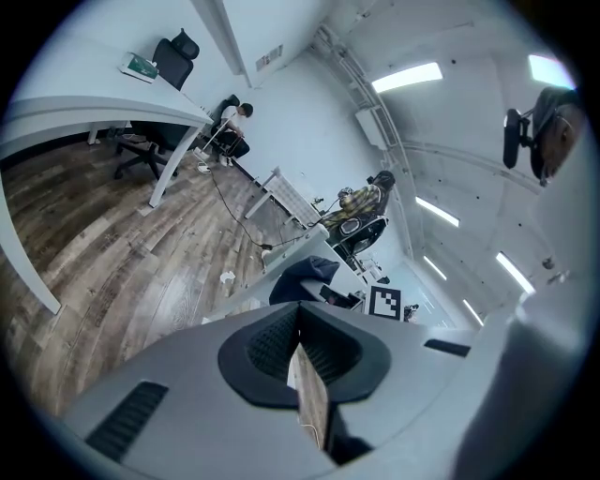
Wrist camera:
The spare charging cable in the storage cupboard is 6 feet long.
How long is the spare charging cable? The spare charging cable is 6 feet long.
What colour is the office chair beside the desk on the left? Black
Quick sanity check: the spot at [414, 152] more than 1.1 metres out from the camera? Yes.
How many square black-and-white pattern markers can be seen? One
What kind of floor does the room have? Wood-look planks
